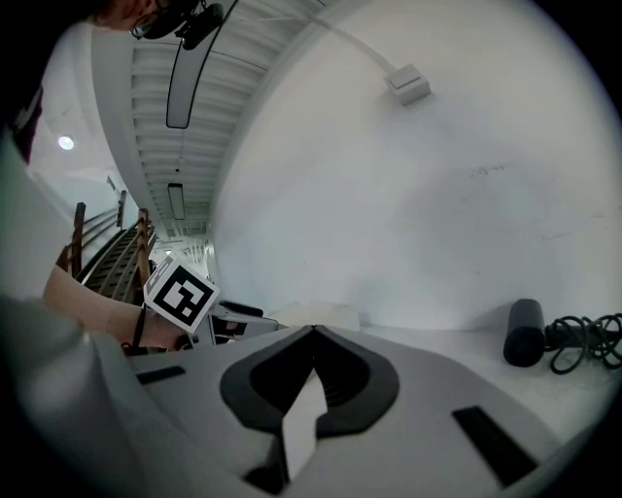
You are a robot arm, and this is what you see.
distance camera pixel (194, 203)
I need it in metres. Digits only. 2.281
In three-dimensional space, how far apart are pixel (253, 346) and pixel (356, 344) (metres)? Digits only. 0.059
How much is the distance from pixel (267, 210) to pixel (181, 291) (metres)? Digits only. 0.674
Depth estimate for pixel (417, 190), please. I need it in metres. Digits only. 0.272
Which object lies further away from the lens, pixel (253, 346) or pixel (181, 291)? pixel (181, 291)
Is pixel (356, 344) nearer the camera than pixel (267, 210) is? Yes
Checking: how far is pixel (369, 201) from my camera right now (metres)? Digits only. 0.358
